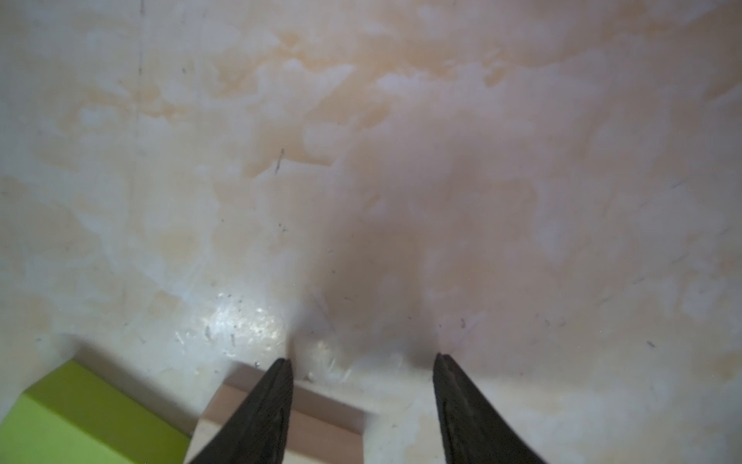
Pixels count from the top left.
(1) what's the side-to-side gap from the fingers to the green block at (70, 421)
Roughly is fine.
Solution: 10 cm left
(2) If I'm looking through this camera, how far away is the green block at (70, 421)? Roughly is fine.
Solution: 9 cm
